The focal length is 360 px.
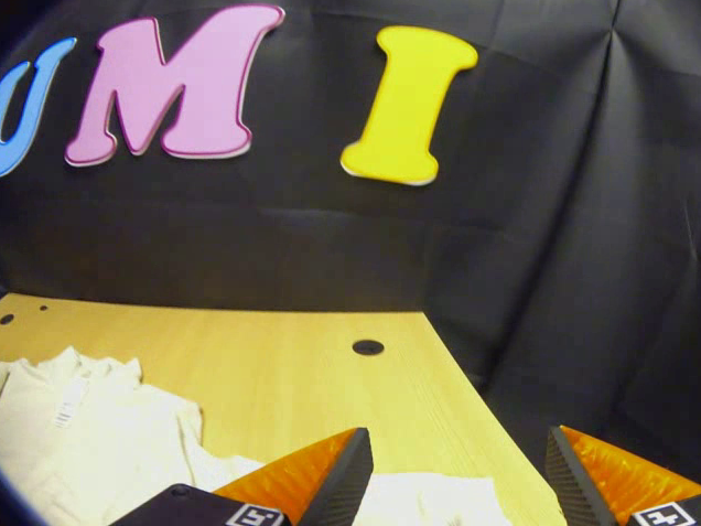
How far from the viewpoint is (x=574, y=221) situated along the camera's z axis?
56.2cm

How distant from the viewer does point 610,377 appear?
50.3 cm

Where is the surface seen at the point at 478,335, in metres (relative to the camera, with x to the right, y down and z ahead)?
(0.270, 0.178, 0.704)

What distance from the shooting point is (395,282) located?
67.9cm

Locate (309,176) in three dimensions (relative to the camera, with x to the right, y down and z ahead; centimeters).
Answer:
(-7.5, -16.2, 58.1)

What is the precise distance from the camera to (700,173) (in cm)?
37.0

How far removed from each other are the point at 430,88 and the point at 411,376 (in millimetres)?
517

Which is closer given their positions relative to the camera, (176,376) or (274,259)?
(176,376)

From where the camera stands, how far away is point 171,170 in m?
0.539

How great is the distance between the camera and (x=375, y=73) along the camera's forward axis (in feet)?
1.679

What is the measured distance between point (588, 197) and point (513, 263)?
0.215m

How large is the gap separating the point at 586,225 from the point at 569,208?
0.186ft

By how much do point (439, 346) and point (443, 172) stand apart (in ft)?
1.123

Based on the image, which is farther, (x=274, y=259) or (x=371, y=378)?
(x=274, y=259)

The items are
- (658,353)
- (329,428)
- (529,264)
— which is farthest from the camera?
(529,264)

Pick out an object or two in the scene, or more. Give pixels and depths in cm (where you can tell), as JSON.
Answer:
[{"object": "garment", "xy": [76, 437]}, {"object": "table", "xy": [274, 369], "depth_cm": 48.3}]

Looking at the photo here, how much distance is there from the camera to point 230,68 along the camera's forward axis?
0.479 m

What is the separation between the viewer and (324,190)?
1.949 ft
